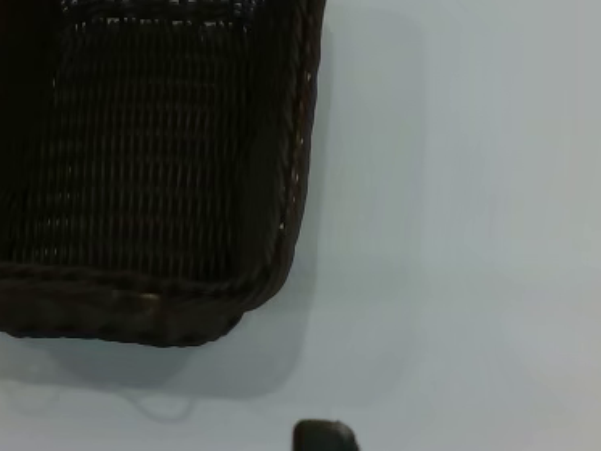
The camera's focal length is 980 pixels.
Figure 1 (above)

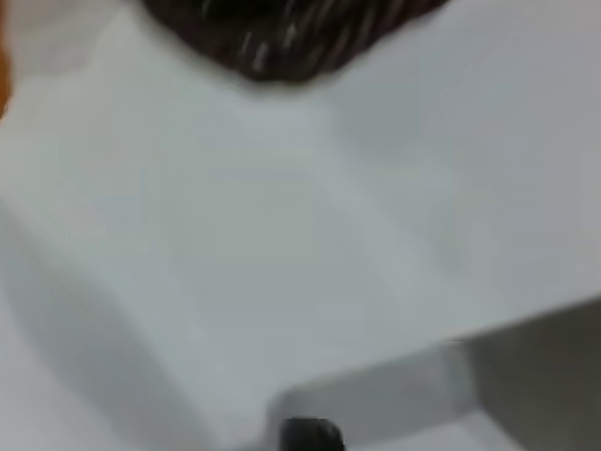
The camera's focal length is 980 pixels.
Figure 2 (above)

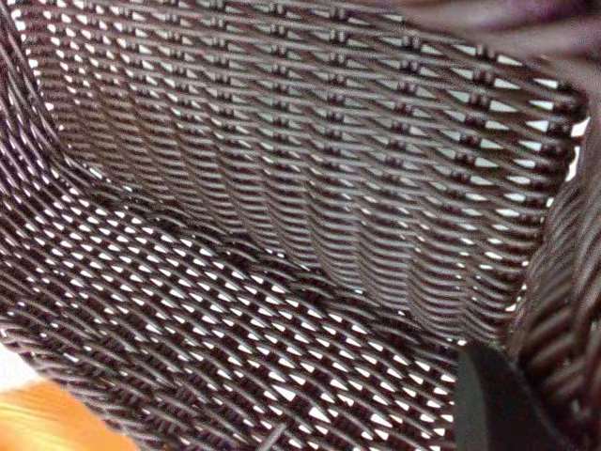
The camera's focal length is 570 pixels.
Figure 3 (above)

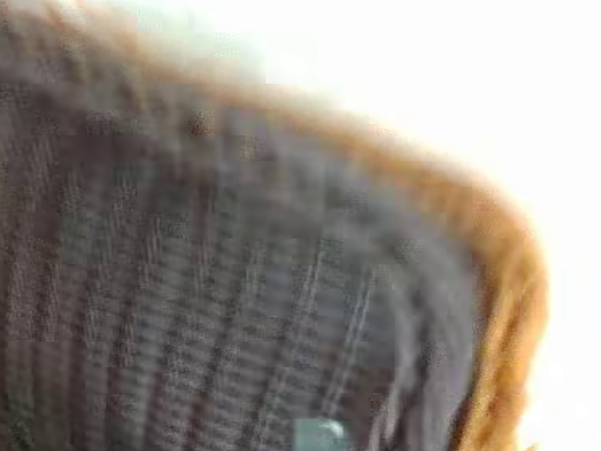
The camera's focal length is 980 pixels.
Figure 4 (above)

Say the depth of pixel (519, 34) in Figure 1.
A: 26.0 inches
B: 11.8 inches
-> A: 26.0 inches
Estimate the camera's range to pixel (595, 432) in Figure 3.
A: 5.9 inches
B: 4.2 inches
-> B: 4.2 inches
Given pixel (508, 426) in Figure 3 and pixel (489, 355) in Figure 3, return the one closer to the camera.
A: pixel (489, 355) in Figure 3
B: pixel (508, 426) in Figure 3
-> B: pixel (508, 426) in Figure 3
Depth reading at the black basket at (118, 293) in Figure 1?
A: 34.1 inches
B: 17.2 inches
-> B: 17.2 inches
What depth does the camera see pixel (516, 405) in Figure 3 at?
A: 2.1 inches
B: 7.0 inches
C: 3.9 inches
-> C: 3.9 inches
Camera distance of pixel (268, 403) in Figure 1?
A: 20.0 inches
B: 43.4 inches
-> A: 20.0 inches
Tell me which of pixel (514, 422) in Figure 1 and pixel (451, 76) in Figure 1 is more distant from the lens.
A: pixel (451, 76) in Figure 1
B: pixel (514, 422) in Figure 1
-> A: pixel (451, 76) in Figure 1
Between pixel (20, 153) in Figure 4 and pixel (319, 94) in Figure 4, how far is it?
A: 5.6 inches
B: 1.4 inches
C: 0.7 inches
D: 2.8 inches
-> A: 5.6 inches
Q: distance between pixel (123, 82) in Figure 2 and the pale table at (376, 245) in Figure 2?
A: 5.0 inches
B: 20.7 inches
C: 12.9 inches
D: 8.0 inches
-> A: 5.0 inches
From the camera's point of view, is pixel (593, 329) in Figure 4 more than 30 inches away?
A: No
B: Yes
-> A: No
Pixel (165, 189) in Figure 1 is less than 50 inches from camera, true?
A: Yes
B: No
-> A: Yes
